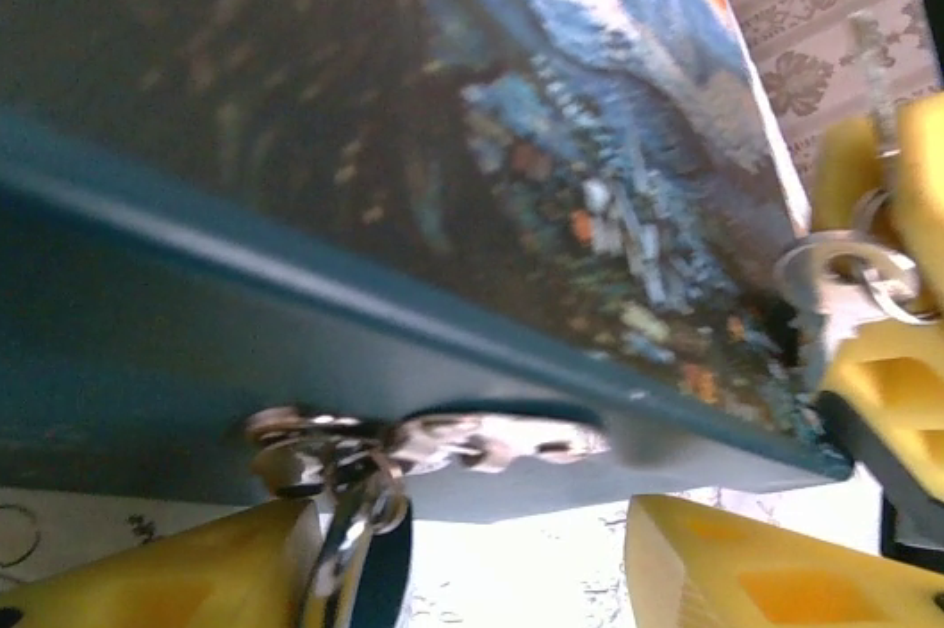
Input: If we cropped this photo down to only its right half, would the half-hidden key @ (841, 313) still be in it?
Output: yes
Input: After a horizontal flip of this photo, the half-hidden key @ (841, 313) would be on which side of the gripper: right or left?
Output: left
